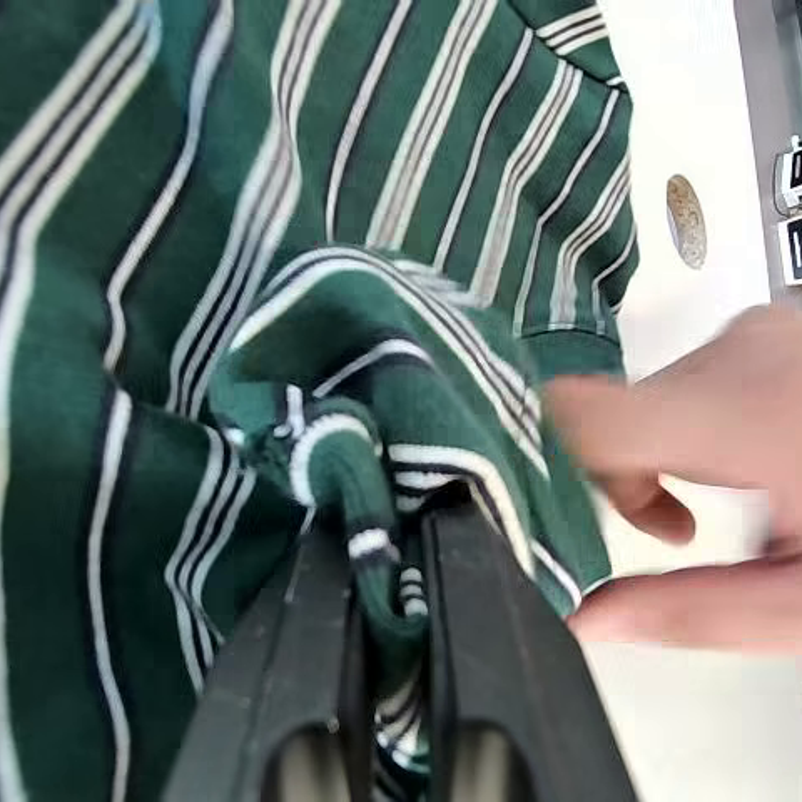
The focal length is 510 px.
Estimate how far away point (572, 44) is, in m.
0.190
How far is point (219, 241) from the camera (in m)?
0.103
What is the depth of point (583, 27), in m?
0.193
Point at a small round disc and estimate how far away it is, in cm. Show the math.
Position in the image: (687, 223)
Endpoints: (674, 174), (698, 270)
Size in the image = √((698 - 674)² + (270 - 174)²) = 99 px
Real size ≈ 5.6 cm
Depth = focal length · real size / size in the image = 510 · 5.6 / 99 = 28.8 cm
